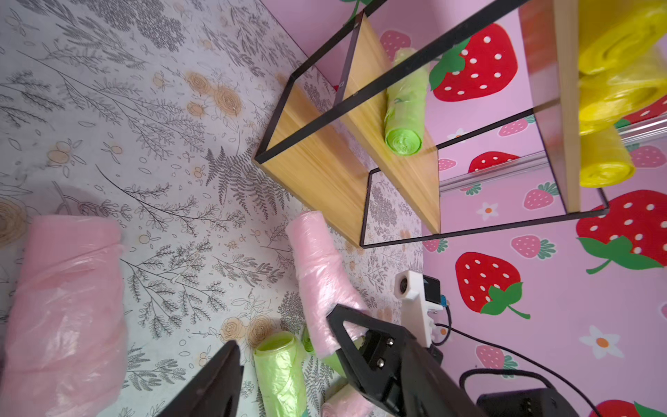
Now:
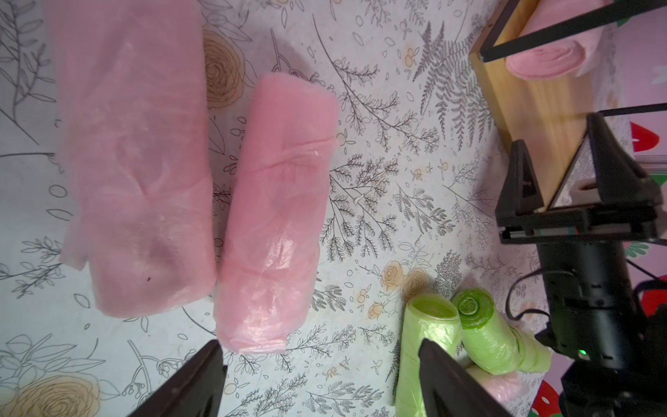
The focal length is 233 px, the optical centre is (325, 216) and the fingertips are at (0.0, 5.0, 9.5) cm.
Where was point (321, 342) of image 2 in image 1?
out of view
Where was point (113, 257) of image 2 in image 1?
out of view
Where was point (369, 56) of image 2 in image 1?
[159, 179]
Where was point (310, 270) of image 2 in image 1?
[110, 351]
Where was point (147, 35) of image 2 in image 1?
out of view
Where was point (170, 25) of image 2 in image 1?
out of view
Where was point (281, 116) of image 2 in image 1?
[52, 243]
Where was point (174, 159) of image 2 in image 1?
out of view
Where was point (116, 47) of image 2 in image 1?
out of view
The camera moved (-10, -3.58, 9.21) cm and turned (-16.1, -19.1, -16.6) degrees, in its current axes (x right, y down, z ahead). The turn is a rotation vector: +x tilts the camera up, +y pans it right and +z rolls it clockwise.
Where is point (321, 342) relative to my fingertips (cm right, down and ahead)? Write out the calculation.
Same point in image 1: out of view, so can't triangulate
Estimated depth: about 21.2 cm
Right of the camera: about -0.3 cm
Down from the camera: about 10.7 cm
Offset = (right, down, depth) - fingertips = (-0.3, 10.7, 21.2) - (0.0, 5.0, 9.5) = (-0.3, 5.7, 11.7) cm
Would closing now pinch that exact spot? no
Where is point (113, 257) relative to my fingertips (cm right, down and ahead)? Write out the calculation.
Same point in image 1: out of view, so can't triangulate
Estimated depth: about 9.5 cm
Right of the camera = (x - centre x) * depth / focal length = (113 - 325) * 9.5 / 233 = -8.6 cm
Down from the camera = (y - centre y) * depth / focal length = (257 - 216) * 9.5 / 233 = 1.7 cm
Offset = (right, down, depth) - fingertips = (-8.6, 1.7, 9.5) - (0.0, 5.0, 9.5) = (-8.6, -3.3, 0.0) cm
Would closing now pinch that exact spot? no
